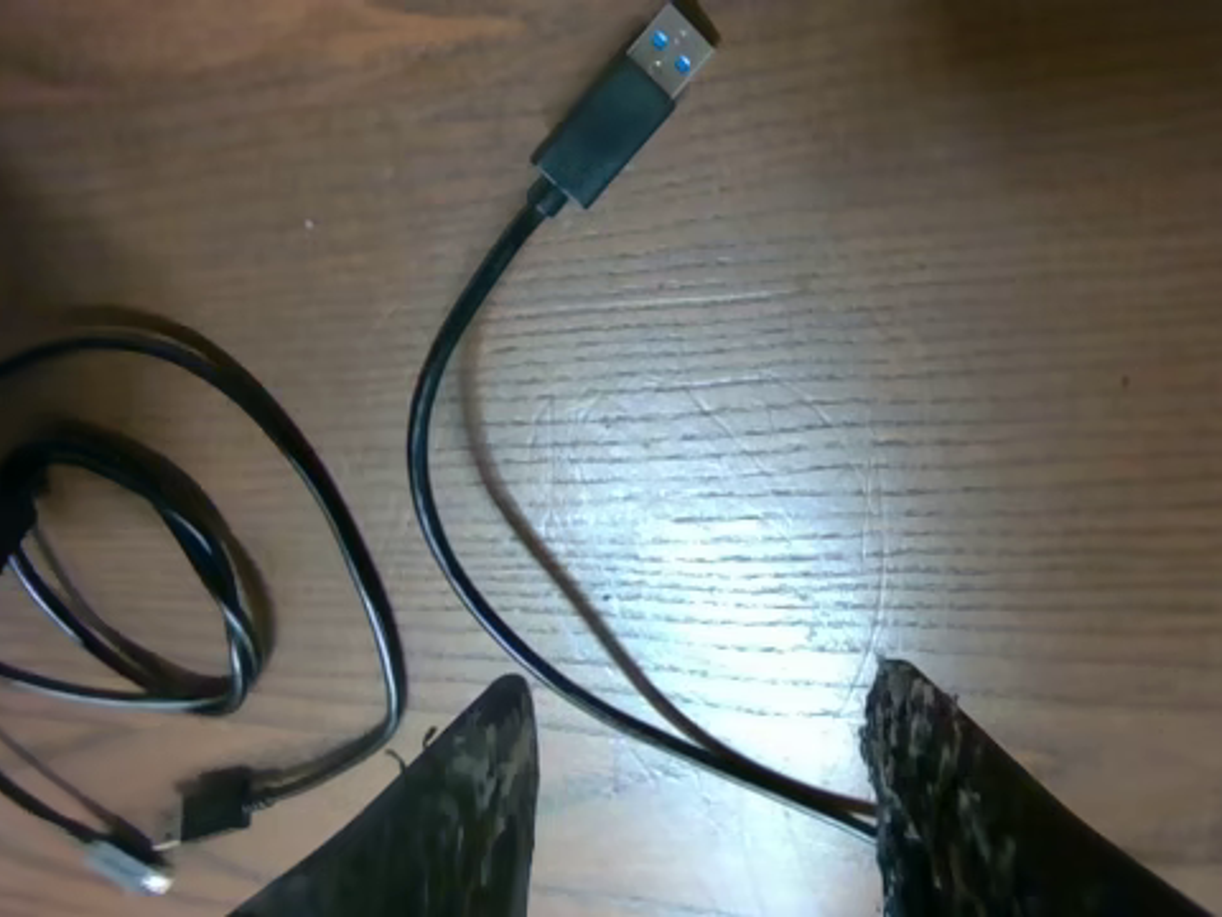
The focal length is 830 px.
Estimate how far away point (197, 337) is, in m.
0.20
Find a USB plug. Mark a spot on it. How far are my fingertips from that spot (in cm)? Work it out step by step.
Where the fingertips would meet: at (680, 758), depth ≈ 9.5 cm
USB plug: at (625, 105), depth ≈ 16.2 cm
Ahead = object depth - fingertip depth = 16.2 - 9.5 = 6.7 cm
Right of the fingertips ≈ -1.1 cm
Down from the fingertips ≈ -10.3 cm
Total distance = √(ahead² + right² + down²) = √(6.7² + (-1.1)² + (-10.3)²) = 12.3 cm
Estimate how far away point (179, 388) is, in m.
0.21
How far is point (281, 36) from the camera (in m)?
0.17
